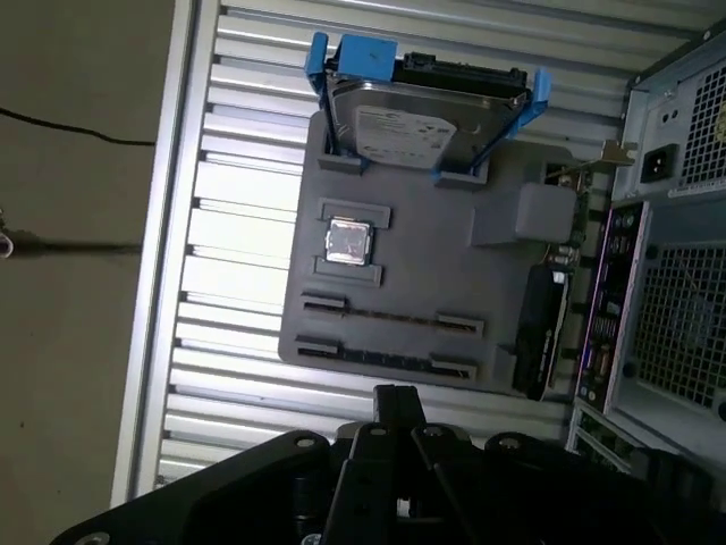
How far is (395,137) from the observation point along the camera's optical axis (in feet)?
0.940

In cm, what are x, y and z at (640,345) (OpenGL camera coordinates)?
(18.6, -4.6, -30.0)

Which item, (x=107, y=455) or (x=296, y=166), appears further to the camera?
(x=107, y=455)

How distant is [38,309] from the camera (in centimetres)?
117.3

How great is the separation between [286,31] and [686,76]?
302mm

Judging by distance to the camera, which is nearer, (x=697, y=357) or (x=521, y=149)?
(x=697, y=357)

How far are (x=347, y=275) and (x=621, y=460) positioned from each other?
23.0cm

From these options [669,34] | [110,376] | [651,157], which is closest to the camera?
[651,157]

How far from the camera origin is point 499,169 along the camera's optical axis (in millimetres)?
362

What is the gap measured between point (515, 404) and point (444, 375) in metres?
0.076

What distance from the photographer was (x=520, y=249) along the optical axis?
365 millimetres

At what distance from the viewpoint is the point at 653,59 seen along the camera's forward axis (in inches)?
14.37

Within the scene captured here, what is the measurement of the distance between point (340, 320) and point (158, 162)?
7.81 inches

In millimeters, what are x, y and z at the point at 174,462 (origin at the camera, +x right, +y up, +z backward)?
(-164, -159, -384)

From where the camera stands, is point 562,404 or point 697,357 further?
point 562,404

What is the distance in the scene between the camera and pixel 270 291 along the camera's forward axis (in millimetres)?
375

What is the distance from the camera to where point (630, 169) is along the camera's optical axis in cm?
35.6

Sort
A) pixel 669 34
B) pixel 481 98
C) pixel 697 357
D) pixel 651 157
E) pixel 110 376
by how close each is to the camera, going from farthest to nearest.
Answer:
1. pixel 110 376
2. pixel 669 34
3. pixel 651 157
4. pixel 697 357
5. pixel 481 98

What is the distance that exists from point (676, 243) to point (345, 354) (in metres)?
0.240

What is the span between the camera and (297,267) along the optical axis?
1.194 feet

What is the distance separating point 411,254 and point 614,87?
0.218 meters

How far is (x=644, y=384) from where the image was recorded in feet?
0.941

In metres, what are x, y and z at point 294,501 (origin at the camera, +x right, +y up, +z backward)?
(-0.016, -0.052, -0.104)
